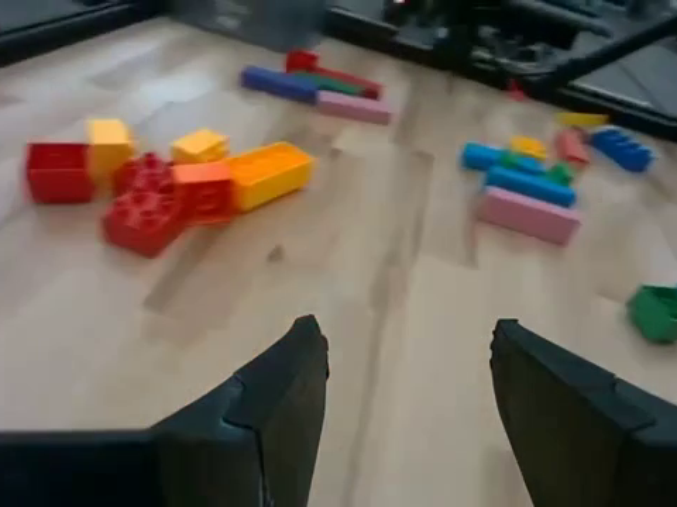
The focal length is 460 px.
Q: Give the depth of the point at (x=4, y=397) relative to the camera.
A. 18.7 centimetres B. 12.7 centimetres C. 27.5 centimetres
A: A. 18.7 centimetres
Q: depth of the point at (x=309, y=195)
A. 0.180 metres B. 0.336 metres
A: B. 0.336 metres
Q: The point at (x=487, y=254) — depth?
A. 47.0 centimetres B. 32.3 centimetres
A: B. 32.3 centimetres
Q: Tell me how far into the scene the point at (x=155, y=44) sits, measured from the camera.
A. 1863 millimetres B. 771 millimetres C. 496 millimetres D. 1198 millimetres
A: C. 496 millimetres
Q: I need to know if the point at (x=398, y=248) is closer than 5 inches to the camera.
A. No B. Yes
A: A. No
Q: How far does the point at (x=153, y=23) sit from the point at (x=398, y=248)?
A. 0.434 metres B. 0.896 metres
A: A. 0.434 metres
